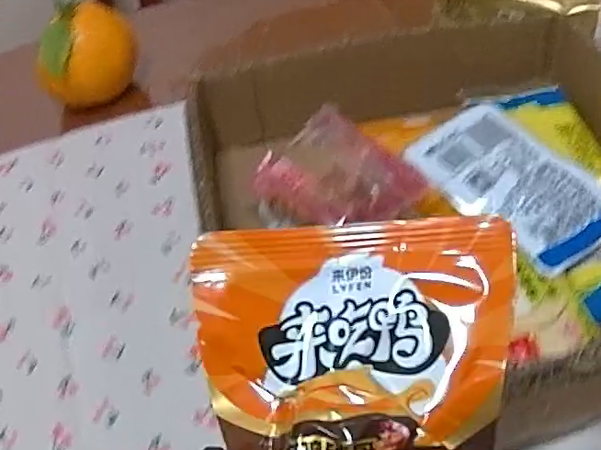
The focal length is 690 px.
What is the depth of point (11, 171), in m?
0.444
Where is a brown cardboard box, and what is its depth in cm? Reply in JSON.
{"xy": [245, 108], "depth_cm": 40.7}
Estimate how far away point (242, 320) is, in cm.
15.4
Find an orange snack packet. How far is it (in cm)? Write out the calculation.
Pixel: (353, 349)
Edge pixels: (227, 447), (493, 430)
Apparent span = sqrt((493 - 227)**2 + (447 - 430)**2) = 267 px
Physical span ~ 5.9 cm
Depth = focal length * physical span / apparent span = 690 * 5.9 / 267 = 15.2 cm
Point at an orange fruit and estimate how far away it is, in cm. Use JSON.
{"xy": [87, 46], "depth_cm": 44.5}
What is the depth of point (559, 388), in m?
0.266
